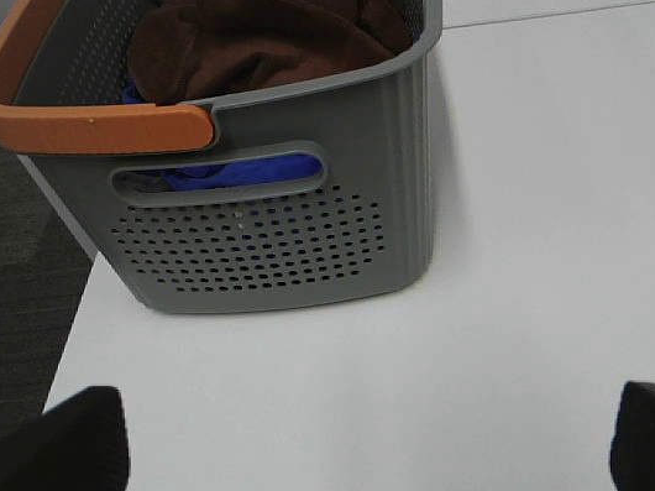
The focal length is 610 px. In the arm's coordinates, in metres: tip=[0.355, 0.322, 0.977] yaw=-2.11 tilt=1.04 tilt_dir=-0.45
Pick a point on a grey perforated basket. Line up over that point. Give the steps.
Grey perforated basket: at (274, 231)
Spot straight below the gripper: below the picture
Offset right in the picture ~ -0.080 m
Offset up in the picture ~ 0.204 m
Picture right, in the arm's axes = (cos(yaw), sin(yaw)) = (cos(-2.11), sin(-2.11)) = (-0.513, -0.858)
Picture up, in the arm's axes = (-sin(yaw), cos(yaw)) = (0.858, -0.513)
Move = offset right * picture right + offset up * picture up = -0.080 * (-0.513, -0.858) + 0.204 * (0.858, -0.513) = (0.216, -0.036) m
New position = tip + move = (0.355, 0.322) + (0.216, -0.036) = (0.571, 0.286) m
Length of the move = sqrt(0.216**2 + (-0.036)**2) = 0.219 m
Lined up before the move (within 0.02 m)? 0.219 >= 0.02, so no
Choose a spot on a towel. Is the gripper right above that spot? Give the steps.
Towel: at (261, 47)
Spot straight below the gripper: below the picture
Offset right in the picture ~ -0.103 m
Offset up in the picture ~ 0.383 m
Picture right, in the arm's axes = (cos(yaw), sin(yaw)) = (cos(-2.11), sin(-2.11)) = (-0.513, -0.858)
Picture up, in the arm's axes = (-sin(yaw), cos(yaw)) = (0.858, -0.513)
Move = offset right * picture right + offset up * picture up = -0.103 * (-0.513, -0.858) + 0.383 * (0.858, -0.513) = (0.381, -0.108) m
New position = tip + move = (0.355, 0.322) + (0.381, -0.108) = (0.736, 0.214) m
Length of the move = sqrt(0.381**2 + (-0.108)**2) = 0.396 m
Lined up (within 0.02 m)? 0.396 >= 0.02, so no
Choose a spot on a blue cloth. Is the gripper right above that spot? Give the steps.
Blue cloth: at (244, 170)
Spot straight below the gripper: below the picture
Offset right in the picture ~ -0.086 m
Offset up in the picture ~ 0.211 m
Picture right, in the arm's axes = (cos(yaw), sin(yaw)) = (cos(-2.11), sin(-2.11)) = (-0.513, -0.858)
Picture up, in the arm's axes = (-sin(yaw), cos(yaw)) = (0.858, -0.513)
Move = offset right * picture right + offset up * picture up = -0.086 * (-0.513, -0.858) + 0.211 * (0.858, -0.513) = (0.225, -0.034) m
New position = tip + move = (0.355, 0.322) + (0.225, -0.034) = (0.580, 0.288) m
Length of the move = sqrt(0.225**2 + (-0.034)**2) = 0.228 m
Lined up (within 0.02 m)? 0.228 >= 0.02, so no
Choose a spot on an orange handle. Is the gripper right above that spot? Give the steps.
Orange handle: at (95, 120)
Spot straight below the gripper: below the picture
Offset right in the picture ~ -0.143 m
Offset up in the picture ~ 0.195 m
Picture right, in the arm's axes = (cos(yaw), sin(yaw)) = (cos(-2.11), sin(-2.11)) = (-0.513, -0.858)
Picture up, in the arm's axes = (-sin(yaw), cos(yaw)) = (0.858, -0.513)
Move = offset right * picture right + offset up * picture up = -0.143 * (-0.513, -0.858) + 0.195 * (0.858, -0.513) = (0.241, 0.023) m
New position = tip + move = (0.355, 0.322) + (0.241, 0.023) = (0.596, 0.345) m
Length of the move = sqrt(0.241**2 + 0.023**2) = 0.242 m
Lined up (within 0.02 m)? 0.242 >= 0.02, so no
